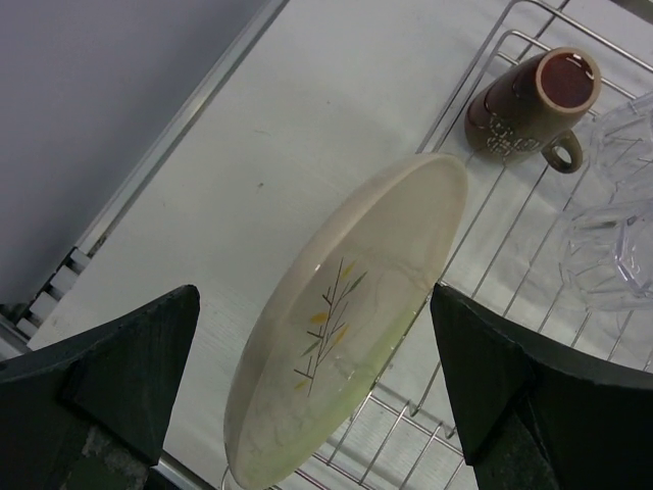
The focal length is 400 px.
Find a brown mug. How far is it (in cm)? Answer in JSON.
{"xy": [524, 114], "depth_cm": 25.8}
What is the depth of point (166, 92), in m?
0.352
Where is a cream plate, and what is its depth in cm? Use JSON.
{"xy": [341, 308], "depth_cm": 18.8}
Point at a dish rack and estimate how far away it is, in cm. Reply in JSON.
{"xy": [526, 295], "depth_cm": 34.3}
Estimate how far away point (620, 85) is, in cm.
35.8
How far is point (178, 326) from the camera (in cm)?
12.8
